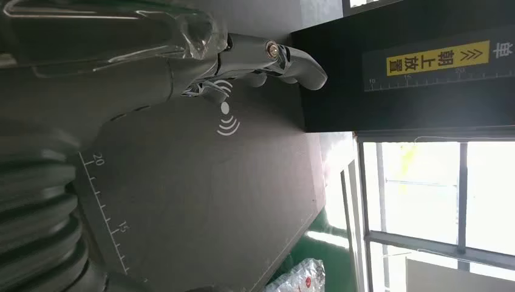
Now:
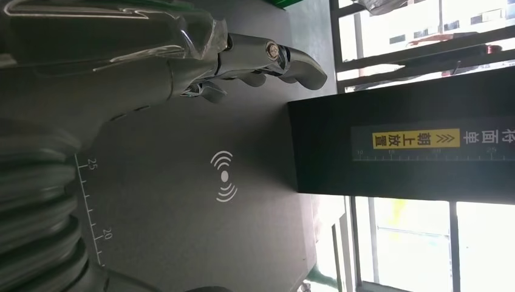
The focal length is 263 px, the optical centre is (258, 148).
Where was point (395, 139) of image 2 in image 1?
[412, 62]
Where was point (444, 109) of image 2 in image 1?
[473, 18]
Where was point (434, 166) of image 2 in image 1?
[456, 89]
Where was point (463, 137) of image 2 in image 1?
[492, 50]
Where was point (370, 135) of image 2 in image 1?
[384, 60]
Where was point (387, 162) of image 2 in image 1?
[402, 89]
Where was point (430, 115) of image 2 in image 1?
[455, 28]
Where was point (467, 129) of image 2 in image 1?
[499, 40]
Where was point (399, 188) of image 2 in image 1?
[414, 117]
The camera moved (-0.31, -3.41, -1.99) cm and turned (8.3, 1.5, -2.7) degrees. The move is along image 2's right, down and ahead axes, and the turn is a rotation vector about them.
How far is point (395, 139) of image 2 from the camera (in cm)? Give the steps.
Same point in image 1: (412, 62)
Lens distortion: small
Without the rotation = (412, 62) rotated by (-8.3, -1.5, 2.7) degrees = (401, 110)
Shift in y = 110 − 139 = -29 px
Pixels from centre = 110 − 148 = -38 px
Depth = (focal length × move down − pixels from centre × move ahead) / shift = (263 × (-3.41) − (-38) × (-1.99)) / (-29) = (-896.83 − 75.62) / (-29) = -972.45 / (-29) = 33.5 cm
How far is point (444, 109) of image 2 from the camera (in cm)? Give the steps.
Same point in image 1: (473, 18)
Lens distortion: small
Without the rotation = (473, 18) rotated by (-8.3, -1.5, 2.7) degrees = (455, 74)
Shift in y = 74 − 109 = -35 px
Pixels from centre = 74 − 148 = -74 px
Depth = (focal length × move down − pixels from centre × move ahead) / shift = (263 × (-3.41) − (-74) × (-1.99)) / (-35) = (-896.83 − 147.26) / (-35) = -1044.09 / (-35) = 29.8 cm
